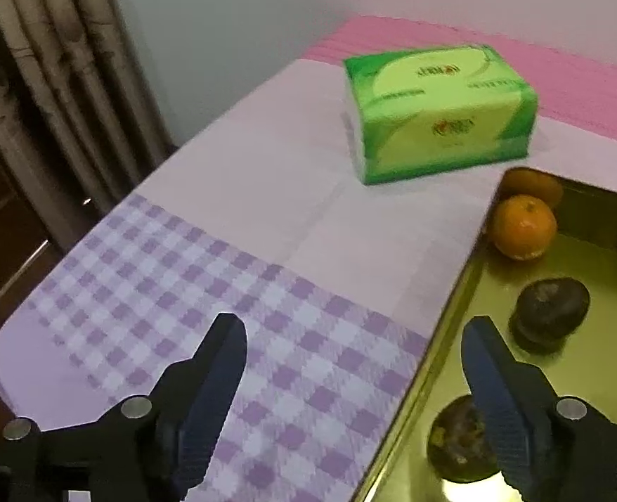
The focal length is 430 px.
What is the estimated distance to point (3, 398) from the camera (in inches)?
10.06

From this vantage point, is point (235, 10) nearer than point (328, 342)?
No

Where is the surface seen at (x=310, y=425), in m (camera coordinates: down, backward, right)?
(0.091, -0.211, -0.001)

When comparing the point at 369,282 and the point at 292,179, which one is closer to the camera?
the point at 369,282

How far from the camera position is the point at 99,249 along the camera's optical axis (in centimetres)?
32.1

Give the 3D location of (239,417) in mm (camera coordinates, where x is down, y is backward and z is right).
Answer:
(90, -221, -38)

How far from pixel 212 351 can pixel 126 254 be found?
24.2 centimetres

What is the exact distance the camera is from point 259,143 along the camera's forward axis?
0.369 metres

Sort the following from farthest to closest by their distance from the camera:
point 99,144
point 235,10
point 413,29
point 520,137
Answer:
point 99,144 > point 235,10 > point 413,29 > point 520,137

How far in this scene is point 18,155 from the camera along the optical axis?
80.0cm

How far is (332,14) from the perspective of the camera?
22.02 inches

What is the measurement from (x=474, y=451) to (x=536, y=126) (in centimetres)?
28.5

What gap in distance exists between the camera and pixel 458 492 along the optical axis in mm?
175

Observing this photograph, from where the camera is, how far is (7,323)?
0.948 feet

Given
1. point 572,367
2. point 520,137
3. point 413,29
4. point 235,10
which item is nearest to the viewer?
point 572,367

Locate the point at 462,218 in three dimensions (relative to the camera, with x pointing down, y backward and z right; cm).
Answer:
(-2.1, -27.7, 10.3)

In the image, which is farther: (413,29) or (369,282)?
(413,29)

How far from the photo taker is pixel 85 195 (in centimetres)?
103.8

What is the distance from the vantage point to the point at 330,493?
0.614ft

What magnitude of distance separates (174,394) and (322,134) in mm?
310

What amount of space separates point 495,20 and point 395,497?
0.497 meters

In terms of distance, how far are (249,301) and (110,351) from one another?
0.332ft

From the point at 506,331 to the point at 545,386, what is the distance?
6.07 inches
